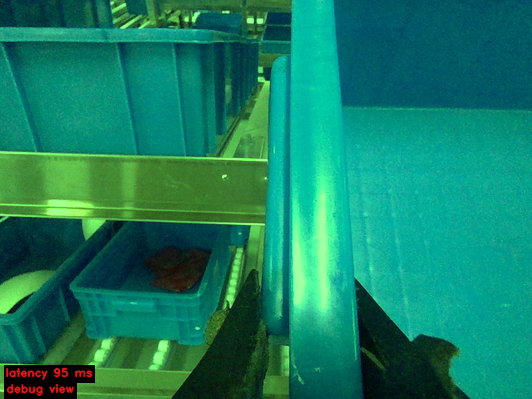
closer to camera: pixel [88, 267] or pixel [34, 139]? Pixel [34, 139]
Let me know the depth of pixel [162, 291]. 1025 mm
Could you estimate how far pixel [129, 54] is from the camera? 393 mm
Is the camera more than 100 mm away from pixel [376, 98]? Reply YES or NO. YES
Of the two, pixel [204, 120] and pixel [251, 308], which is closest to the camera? Pixel [251, 308]
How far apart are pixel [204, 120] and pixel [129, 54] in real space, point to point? 113 mm
